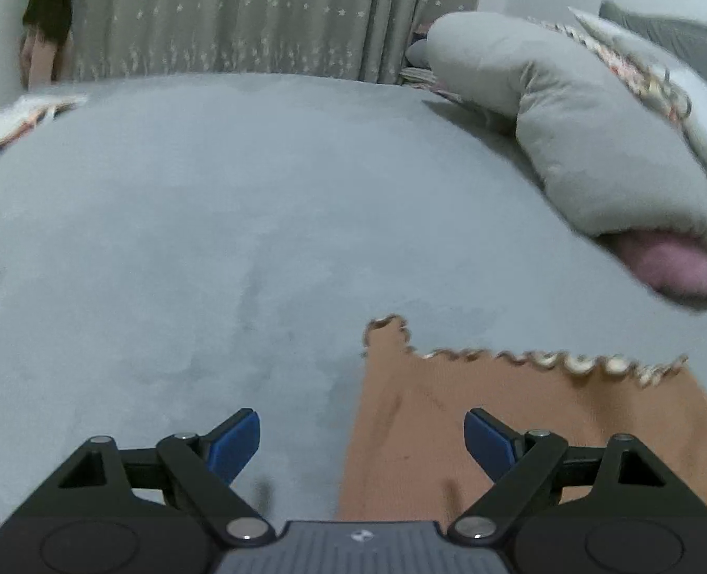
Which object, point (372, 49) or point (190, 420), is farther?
point (372, 49)

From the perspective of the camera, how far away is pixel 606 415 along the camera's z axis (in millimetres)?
224

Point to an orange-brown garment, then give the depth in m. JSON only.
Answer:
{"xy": [423, 431], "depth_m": 0.201}

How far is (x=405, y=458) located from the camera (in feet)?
0.609

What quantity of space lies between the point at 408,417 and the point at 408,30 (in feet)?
7.182

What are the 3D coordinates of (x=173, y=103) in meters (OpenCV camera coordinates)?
(-0.396, -0.414, 0.724)

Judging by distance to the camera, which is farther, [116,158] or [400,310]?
[116,158]

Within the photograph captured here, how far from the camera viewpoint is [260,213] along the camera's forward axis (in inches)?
14.90

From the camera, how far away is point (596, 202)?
460mm

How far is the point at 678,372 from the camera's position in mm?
270

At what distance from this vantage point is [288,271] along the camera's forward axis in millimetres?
312

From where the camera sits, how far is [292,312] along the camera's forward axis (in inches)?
10.89

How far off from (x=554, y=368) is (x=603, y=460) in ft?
0.659

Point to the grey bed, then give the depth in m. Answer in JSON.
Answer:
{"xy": [188, 233], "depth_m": 0.337}

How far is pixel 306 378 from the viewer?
0.767ft

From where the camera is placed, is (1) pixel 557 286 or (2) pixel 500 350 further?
(1) pixel 557 286

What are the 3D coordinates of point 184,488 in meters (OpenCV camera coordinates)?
(-0.036, 0.041, 0.067)

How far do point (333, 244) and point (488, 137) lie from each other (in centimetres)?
64.7

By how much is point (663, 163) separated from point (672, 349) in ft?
0.865
